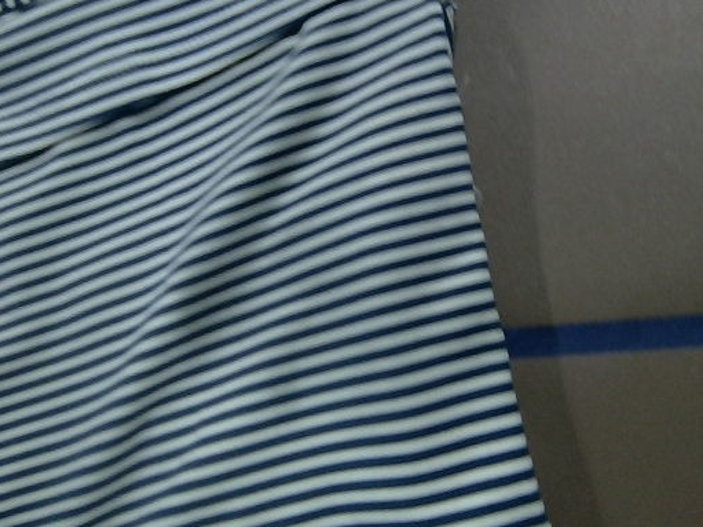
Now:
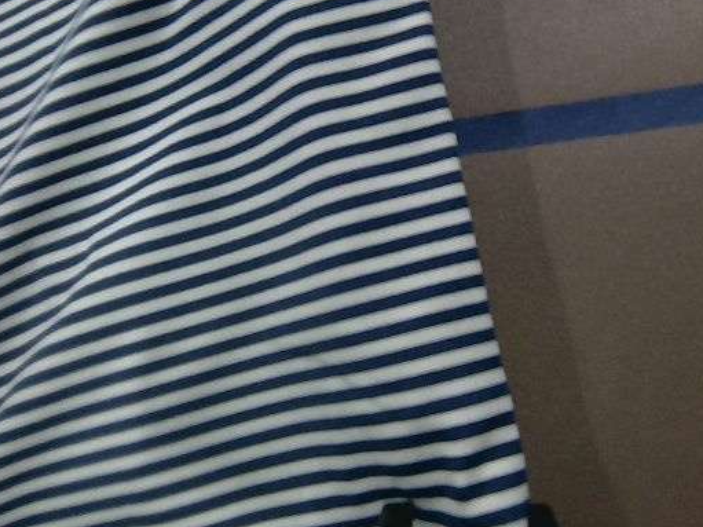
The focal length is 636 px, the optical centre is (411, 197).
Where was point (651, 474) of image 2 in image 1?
out of view
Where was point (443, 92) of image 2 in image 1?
[497, 315]
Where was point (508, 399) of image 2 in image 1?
out of view
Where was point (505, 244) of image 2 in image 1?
[547, 438]
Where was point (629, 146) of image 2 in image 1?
[650, 361]
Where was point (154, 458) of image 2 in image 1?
out of view
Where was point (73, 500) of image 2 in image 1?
out of view
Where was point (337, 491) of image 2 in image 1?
out of view
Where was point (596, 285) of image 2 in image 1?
[623, 478]
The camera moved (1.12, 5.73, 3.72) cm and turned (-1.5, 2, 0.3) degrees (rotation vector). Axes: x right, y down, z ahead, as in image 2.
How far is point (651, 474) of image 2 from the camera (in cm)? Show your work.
In image 1: out of view, so can't triangulate
Depth by eye: about 15.0 cm
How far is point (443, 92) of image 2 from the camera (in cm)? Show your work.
In image 1: (497, 315)
Lens distortion: small
Corrected for the turn = (497, 315) rotated by (1.5, -2, -0.3) degrees = (475, 297)
Shift in y = 297 - 92 = 205 px
Pixels from centre = 297 - 197 = 100 px
Depth = (focal length * move down - pixels from centre * move ahead) / shift = (636 * 5.73 - 100 * 3.72) / 205 = (3644.28 - 372) / 205 = 3272.28 / 205 = 16.0 cm
